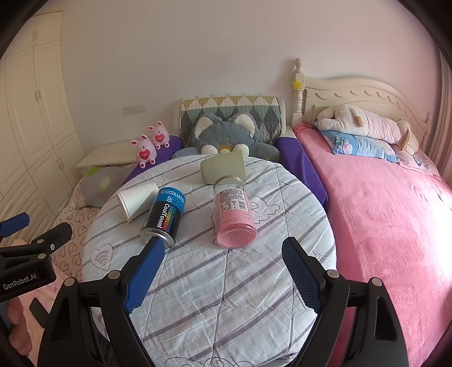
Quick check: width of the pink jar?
The physical width of the pink jar comes out to 6.0 centimeters.
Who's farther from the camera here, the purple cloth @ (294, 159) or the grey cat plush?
Given the purple cloth @ (294, 159) and the grey cat plush, the farther one from the lens is the grey cat plush.
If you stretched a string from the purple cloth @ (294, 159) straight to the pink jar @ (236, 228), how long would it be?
As the crow flies, the purple cloth @ (294, 159) to the pink jar @ (236, 228) is 65.8 centimeters.
